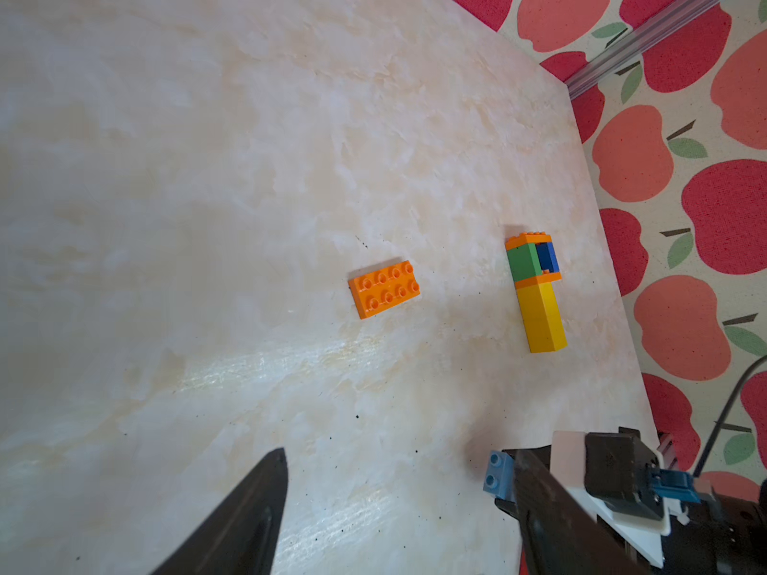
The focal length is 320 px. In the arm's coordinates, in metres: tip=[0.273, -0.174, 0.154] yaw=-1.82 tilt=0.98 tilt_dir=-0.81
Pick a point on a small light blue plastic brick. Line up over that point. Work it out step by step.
Small light blue plastic brick: pixel (497, 484)
Going straight down, the gripper lands at: (260, 425)
Offset right in the image ~ 0.184 m
Offset up in the image ~ -0.050 m
Image right, in the arm's axes = (cos(yaw), sin(yaw)) = (cos(-1.82), sin(-1.82)) = (-0.247, -0.969)
Image up, in the arm's axes = (-sin(yaw), cos(yaw)) = (0.969, -0.247)
Move = offset right * image right + offset up * image up = 0.184 * (-0.247, -0.969) + (-0.050) * (0.969, -0.247) = (-0.094, -0.166) m
Goal = tip + move = (0.273, -0.174) + (-0.094, -0.166) = (0.179, -0.340) m
Length of the move = sqrt((-0.094)**2 + (-0.166)**2) = 0.191 m
Lined up to begin with (within 0.02 m)? 0.191 >= 0.02, so no
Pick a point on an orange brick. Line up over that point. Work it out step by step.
Orange brick: pixel (389, 286)
Going straight down, the gripper lands at: (260, 425)
Offset right in the image ~ 0.091 m
Offset up in the image ~ 0.100 m
Image right, in the arm's axes = (cos(yaw), sin(yaw)) = (cos(-1.82), sin(-1.82)) = (-0.247, -0.969)
Image up, in the arm's axes = (-sin(yaw), cos(yaw)) = (0.969, -0.247)
Move = offset right * image right + offset up * image up = 0.091 * (-0.247, -0.969) + 0.100 * (0.969, -0.247) = (0.074, -0.113) m
Goal = tip + move = (0.273, -0.174) + (0.074, -0.113) = (0.347, -0.287) m
Length of the move = sqrt(0.074**2 + (-0.113)**2) = 0.135 m
Lined up to begin with (within 0.02 m)? 0.135 >= 0.02, so no
